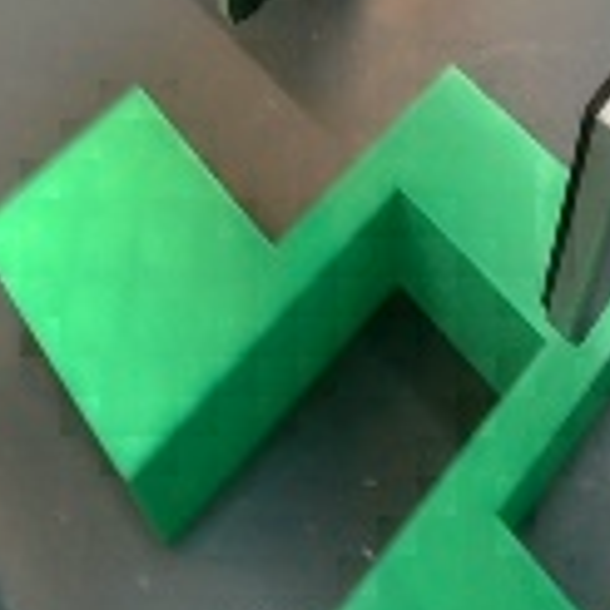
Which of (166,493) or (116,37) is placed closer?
(166,493)

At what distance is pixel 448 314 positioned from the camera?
7.05 inches

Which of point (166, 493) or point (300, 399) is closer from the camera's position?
point (166, 493)

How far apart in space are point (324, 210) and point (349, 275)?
13 mm

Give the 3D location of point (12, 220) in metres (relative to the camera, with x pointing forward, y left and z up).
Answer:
(0.175, 0.064, 0.014)

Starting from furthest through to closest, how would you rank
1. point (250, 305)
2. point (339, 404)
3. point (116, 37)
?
point (116, 37) → point (339, 404) → point (250, 305)

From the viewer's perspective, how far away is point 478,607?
5.17 inches

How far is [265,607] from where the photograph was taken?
0.17m

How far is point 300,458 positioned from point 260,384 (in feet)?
0.06

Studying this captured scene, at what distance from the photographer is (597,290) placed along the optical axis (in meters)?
0.14

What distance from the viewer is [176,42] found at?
0.770ft

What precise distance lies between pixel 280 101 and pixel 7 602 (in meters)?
0.12

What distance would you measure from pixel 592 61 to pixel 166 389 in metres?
0.14

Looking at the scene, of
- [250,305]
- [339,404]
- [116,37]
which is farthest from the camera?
[116,37]

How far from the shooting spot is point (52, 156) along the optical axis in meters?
0.22

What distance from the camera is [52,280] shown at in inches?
6.58

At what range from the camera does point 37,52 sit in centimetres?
23.9

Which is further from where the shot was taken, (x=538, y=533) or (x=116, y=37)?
(x=116, y=37)

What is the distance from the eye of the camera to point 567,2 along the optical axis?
225 millimetres

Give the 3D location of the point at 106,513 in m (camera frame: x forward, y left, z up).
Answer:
(0.178, 0.044, -0.035)

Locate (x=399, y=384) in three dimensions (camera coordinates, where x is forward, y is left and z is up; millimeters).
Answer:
(182, -22, -14)

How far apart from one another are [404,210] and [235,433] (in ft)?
0.17
